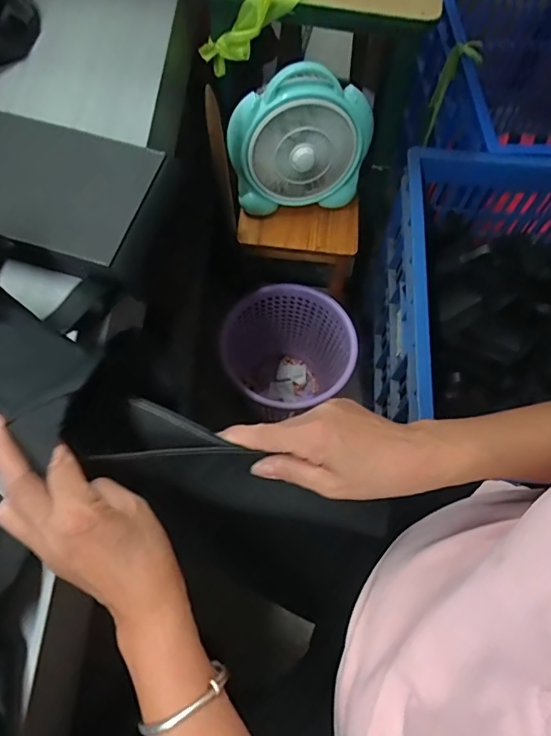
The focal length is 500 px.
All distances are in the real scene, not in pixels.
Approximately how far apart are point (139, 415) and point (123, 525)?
10.8cm

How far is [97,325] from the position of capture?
1.618ft

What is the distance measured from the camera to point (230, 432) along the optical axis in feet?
1.268

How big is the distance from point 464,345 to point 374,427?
2.213ft

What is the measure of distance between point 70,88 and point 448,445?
619 mm

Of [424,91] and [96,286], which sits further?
[424,91]

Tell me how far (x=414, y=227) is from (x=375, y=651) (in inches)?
26.88

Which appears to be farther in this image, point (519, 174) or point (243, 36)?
point (519, 174)

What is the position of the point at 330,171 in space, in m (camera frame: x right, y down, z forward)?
(0.099, -0.351, 0.896)

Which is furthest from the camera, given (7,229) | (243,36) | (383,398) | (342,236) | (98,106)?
(383,398)

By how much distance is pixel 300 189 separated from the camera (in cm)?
94.8

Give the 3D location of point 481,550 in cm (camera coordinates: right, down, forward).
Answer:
(14.6, 12.9, 35.5)

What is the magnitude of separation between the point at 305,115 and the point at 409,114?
0.667 meters

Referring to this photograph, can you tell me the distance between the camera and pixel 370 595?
439mm

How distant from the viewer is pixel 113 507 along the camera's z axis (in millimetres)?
345

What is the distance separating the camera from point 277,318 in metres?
1.111

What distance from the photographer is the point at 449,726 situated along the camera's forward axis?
27.1 centimetres

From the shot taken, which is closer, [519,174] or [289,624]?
[289,624]

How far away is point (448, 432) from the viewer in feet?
1.205

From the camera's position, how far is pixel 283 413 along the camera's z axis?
996mm

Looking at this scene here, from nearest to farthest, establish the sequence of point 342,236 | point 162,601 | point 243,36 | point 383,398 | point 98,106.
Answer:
point 162,601 → point 98,106 → point 243,36 → point 342,236 → point 383,398

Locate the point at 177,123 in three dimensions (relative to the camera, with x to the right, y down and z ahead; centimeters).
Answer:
(-15.8, -39.3, 80.7)
